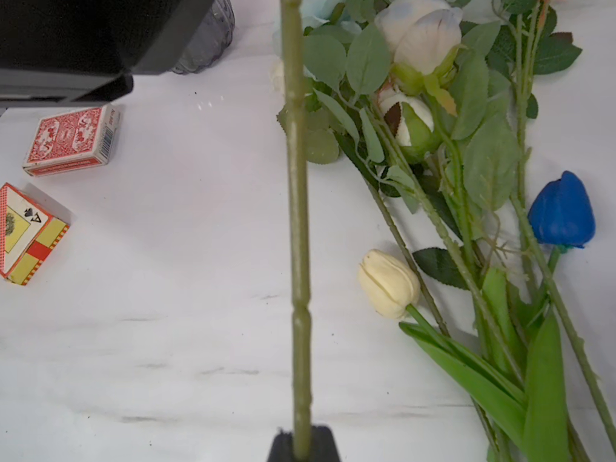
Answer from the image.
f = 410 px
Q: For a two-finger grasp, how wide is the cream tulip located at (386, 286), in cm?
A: 4.1 centimetres
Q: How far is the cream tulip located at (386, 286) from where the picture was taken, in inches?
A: 10.1 inches
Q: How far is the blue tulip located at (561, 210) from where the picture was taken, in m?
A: 0.246 metres
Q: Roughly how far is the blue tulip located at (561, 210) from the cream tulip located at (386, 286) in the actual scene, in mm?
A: 113 millimetres
